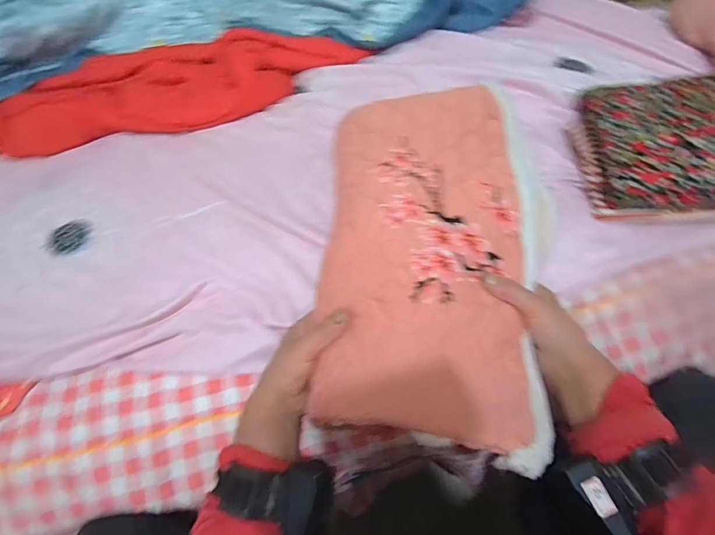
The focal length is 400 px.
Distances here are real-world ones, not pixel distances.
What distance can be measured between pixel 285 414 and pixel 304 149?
0.377 metres

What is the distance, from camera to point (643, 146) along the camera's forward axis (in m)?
0.458

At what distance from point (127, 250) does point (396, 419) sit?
0.399 metres

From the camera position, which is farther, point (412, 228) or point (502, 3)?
point (502, 3)

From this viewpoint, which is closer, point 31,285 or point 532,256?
point 532,256

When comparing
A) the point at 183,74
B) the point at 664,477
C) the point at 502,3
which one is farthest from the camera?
the point at 502,3

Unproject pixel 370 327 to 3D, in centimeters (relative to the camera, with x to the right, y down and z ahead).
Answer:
(1.1, 5.3, 35.2)

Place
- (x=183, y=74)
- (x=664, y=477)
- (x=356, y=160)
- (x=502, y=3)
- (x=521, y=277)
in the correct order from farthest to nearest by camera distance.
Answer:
(x=502, y=3), (x=183, y=74), (x=356, y=160), (x=521, y=277), (x=664, y=477)

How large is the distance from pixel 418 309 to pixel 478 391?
0.082m

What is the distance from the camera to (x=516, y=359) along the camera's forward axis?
1.161ft

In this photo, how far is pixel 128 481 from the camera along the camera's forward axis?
38.8cm

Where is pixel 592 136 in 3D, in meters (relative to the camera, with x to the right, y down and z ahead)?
(0.307, -0.171, 0.526)

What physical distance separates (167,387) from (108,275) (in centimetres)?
17.4

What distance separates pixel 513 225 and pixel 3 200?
2.203ft

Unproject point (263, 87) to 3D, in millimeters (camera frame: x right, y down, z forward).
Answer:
(-155, -297, 665)

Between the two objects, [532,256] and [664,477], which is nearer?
[664,477]

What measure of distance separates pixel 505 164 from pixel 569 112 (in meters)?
0.193

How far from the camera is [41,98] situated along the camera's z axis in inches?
26.32

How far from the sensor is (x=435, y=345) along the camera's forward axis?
0.333 metres

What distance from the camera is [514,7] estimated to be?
29.33 inches

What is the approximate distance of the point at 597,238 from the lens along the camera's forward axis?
0.458 metres

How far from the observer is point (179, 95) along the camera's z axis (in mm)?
647

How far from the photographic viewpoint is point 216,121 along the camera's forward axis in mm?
639
